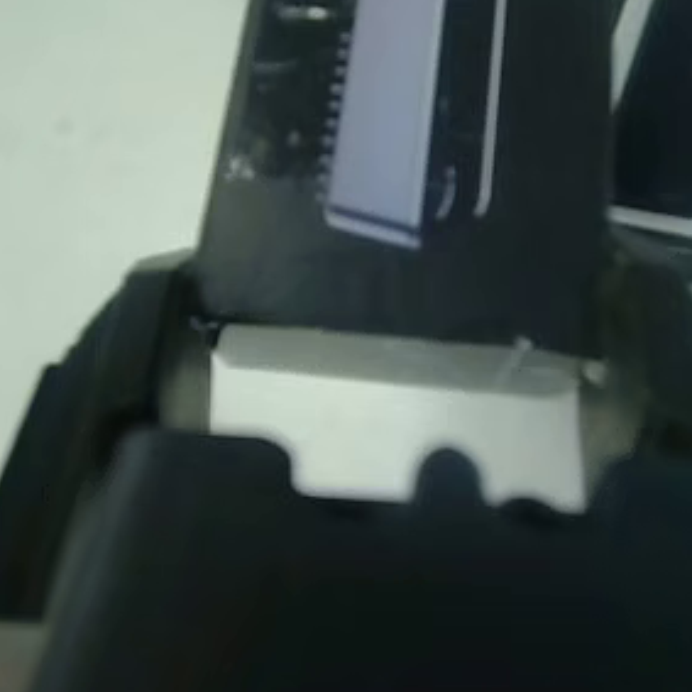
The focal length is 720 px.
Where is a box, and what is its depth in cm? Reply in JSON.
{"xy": [409, 189], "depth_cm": 9.9}
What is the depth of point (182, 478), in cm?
5.5
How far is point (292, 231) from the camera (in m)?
0.10
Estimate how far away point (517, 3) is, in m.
0.11
